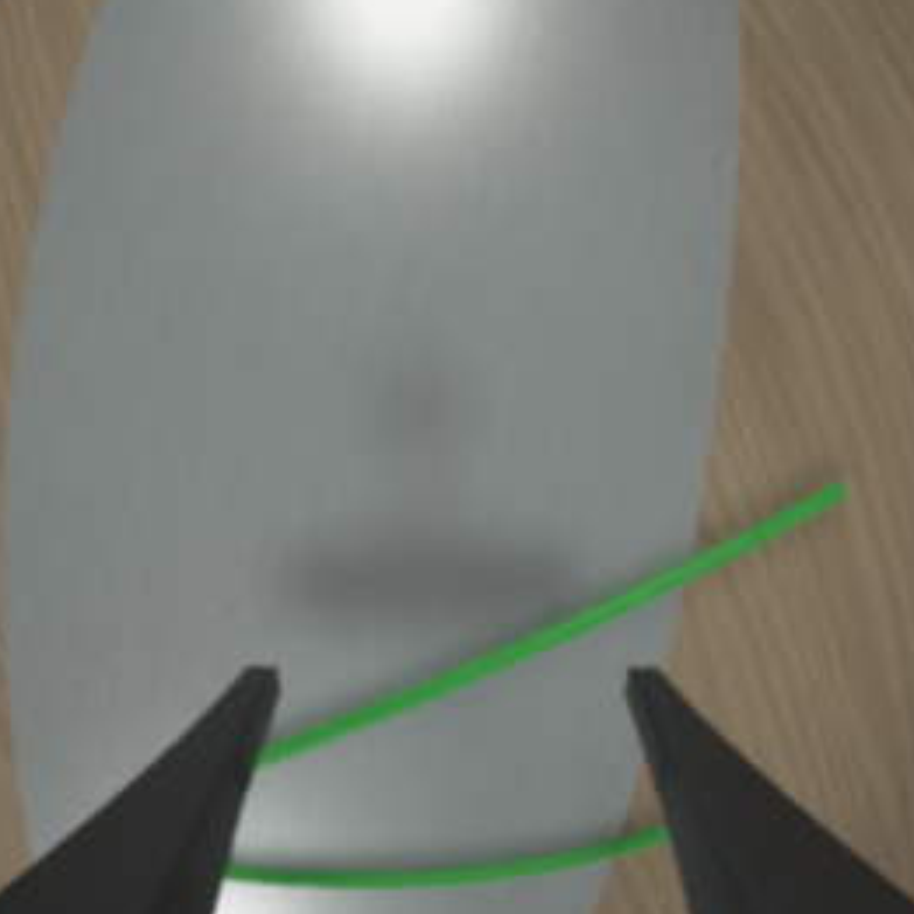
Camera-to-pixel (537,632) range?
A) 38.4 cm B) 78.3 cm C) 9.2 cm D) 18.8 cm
D
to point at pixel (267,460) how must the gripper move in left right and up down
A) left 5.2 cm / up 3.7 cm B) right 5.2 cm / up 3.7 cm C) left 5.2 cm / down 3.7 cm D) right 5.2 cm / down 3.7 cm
A
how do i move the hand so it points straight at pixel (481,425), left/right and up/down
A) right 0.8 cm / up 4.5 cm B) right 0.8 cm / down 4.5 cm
A
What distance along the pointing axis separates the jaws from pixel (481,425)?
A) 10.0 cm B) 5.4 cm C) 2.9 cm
B
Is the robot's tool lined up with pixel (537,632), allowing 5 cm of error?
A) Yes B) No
A
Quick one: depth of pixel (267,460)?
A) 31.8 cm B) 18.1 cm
B
